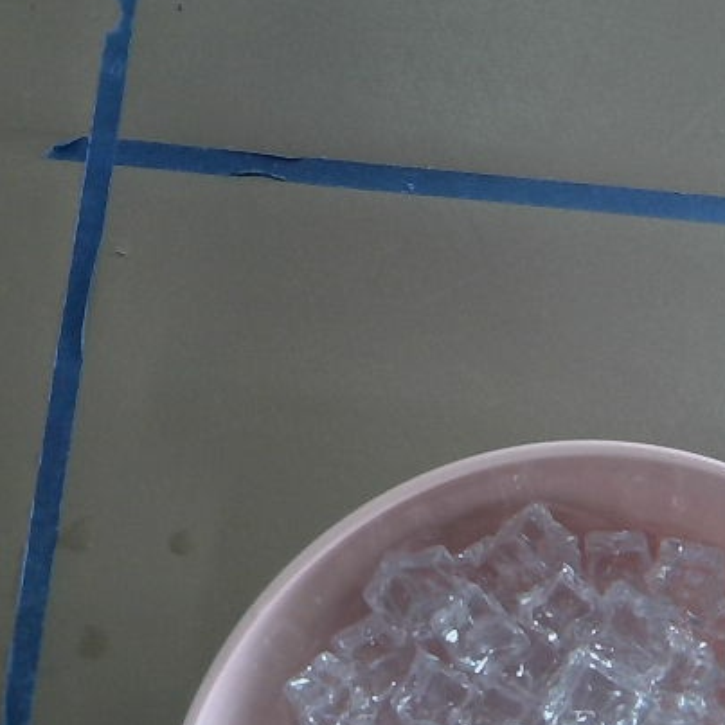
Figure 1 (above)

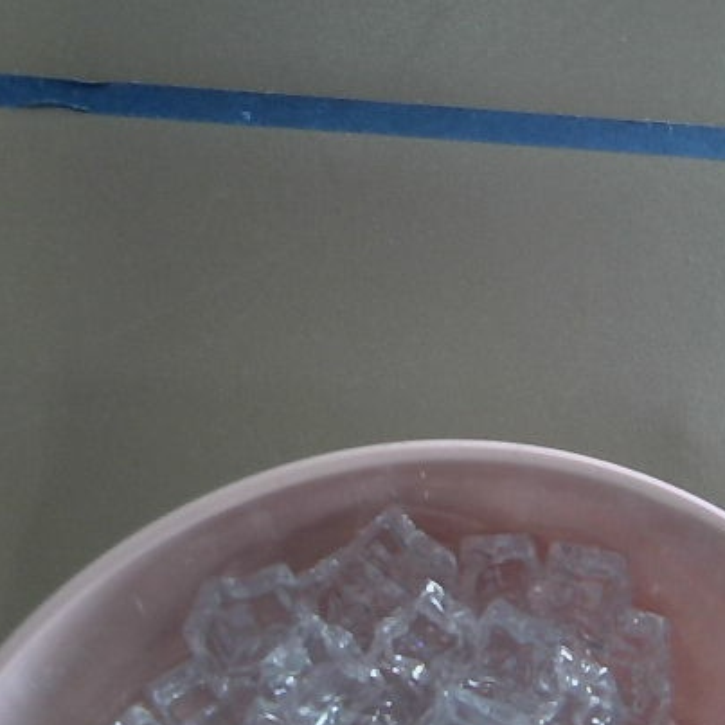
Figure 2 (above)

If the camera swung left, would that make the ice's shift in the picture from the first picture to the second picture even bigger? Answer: no
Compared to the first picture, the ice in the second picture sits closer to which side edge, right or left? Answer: left
